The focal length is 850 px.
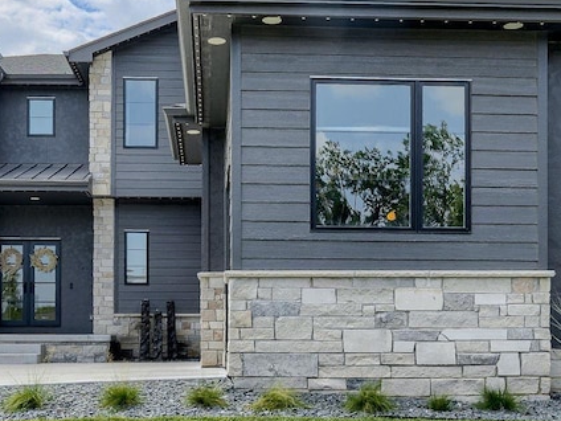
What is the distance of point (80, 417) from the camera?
703 centimetres

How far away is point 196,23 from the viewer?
8138 millimetres

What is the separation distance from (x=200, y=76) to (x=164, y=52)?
6.89 meters

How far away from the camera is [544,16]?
769 cm

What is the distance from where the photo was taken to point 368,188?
26.5 ft

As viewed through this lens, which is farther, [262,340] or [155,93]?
[155,93]

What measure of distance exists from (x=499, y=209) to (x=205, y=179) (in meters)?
5.23

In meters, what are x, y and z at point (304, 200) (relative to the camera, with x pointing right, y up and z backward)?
(0.24, 0.10, -8.04)

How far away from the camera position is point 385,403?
7193 millimetres

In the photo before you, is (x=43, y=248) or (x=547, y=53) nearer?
(x=547, y=53)

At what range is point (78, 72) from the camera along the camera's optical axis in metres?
16.6

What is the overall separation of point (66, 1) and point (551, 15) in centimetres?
1530

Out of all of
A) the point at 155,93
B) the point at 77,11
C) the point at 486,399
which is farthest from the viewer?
the point at 77,11

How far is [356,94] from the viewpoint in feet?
26.5

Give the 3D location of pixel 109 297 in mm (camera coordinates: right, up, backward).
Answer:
(-3166, -1617, -16378)

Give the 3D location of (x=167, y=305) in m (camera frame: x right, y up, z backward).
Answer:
(-2.08, -1.77, -16.25)

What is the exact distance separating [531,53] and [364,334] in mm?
3181

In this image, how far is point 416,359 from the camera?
7885 mm

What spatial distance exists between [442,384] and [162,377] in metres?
3.23

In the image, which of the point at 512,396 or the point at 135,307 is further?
the point at 135,307

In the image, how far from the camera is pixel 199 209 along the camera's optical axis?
16.6m

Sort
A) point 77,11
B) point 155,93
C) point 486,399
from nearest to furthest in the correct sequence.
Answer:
point 486,399 → point 155,93 → point 77,11

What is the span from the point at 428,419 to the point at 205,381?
8.41 ft
